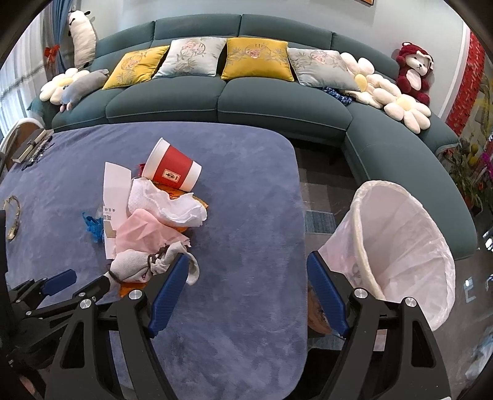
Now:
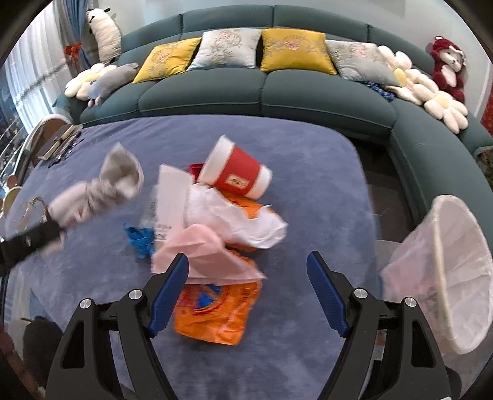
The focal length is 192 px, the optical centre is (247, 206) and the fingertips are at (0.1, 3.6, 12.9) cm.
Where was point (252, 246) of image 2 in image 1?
[172, 222]
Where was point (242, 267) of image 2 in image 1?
[170, 241]
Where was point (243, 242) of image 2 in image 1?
[167, 219]
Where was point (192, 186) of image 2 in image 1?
[135, 179]
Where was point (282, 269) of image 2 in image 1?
[207, 249]
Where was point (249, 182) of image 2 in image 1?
[180, 175]
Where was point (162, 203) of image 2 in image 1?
[107, 191]
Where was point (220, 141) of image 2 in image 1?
[159, 142]
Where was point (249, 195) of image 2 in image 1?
[183, 187]
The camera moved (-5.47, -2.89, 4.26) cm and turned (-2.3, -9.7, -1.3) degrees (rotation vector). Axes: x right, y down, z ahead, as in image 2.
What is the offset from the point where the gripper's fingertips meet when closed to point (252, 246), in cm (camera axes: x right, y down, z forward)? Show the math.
Match in image 1: (172, 222)
Lens distortion: too large to triangulate
Depth by eye ≈ 17.3 cm
Right of the camera = (x - centre x) * depth / focal length = (252 - 247) * 17.3 / 192 = 0.5 cm
Down from the camera = (y - centre y) * depth / focal length = (246 - 206) * 17.3 / 192 = 3.6 cm
From the fingertips = (right, down, depth) - fingertips = (0.5, 3.6, 17.3) - (0.1, 3.6, 12.9) = (0.4, 0.0, 4.4) cm
If I closed now, would that point be between the fingertips? no
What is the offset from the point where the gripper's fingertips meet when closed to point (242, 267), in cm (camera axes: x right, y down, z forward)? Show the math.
Match in image 1: (170, 241)
Lens distortion: too large to triangulate
Depth by eye ≈ 18.0 cm
Right of the camera ≈ -0.5 cm
Down from the camera ≈ 5.9 cm
From the fingertips = (right, down, depth) - fingertips = (-0.5, 5.9, 18.0) - (0.1, 3.6, 12.9) = (-0.6, 2.3, 5.1) cm
If I closed now, would that point be between the fingertips? no
